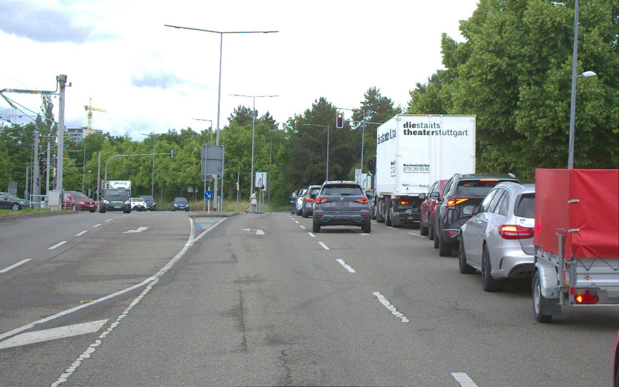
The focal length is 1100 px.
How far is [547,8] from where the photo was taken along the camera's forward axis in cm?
4332

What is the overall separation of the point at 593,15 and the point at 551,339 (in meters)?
35.4

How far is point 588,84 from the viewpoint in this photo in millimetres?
41935

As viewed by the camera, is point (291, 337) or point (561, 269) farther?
point (561, 269)

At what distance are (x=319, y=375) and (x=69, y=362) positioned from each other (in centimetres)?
209

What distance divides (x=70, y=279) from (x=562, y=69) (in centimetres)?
3018

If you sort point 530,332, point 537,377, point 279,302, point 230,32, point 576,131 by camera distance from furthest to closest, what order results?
point 230,32, point 576,131, point 279,302, point 530,332, point 537,377

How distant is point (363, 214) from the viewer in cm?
3150

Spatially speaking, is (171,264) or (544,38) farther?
(544,38)

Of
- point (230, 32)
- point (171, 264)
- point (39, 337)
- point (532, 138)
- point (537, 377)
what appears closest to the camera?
point (537, 377)

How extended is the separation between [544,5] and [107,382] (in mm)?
37730

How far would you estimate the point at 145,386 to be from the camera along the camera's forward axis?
7.94 meters

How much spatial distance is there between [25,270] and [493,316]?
806cm

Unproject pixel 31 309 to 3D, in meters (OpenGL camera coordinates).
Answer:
(-3.06, -1.32, -12.25)

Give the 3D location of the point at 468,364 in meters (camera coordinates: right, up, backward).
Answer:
(1.31, -1.42, -9.02)

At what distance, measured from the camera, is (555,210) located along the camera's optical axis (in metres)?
11.6

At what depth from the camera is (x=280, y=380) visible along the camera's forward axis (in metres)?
8.28

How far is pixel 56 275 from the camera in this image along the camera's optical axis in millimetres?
16358

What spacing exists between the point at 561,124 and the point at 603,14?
470 cm

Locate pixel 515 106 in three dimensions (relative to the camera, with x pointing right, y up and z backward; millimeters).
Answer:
(8457, 3366, -45002)

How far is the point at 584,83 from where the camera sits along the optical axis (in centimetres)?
4062

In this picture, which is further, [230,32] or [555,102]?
[230,32]

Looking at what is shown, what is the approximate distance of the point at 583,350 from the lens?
980 cm
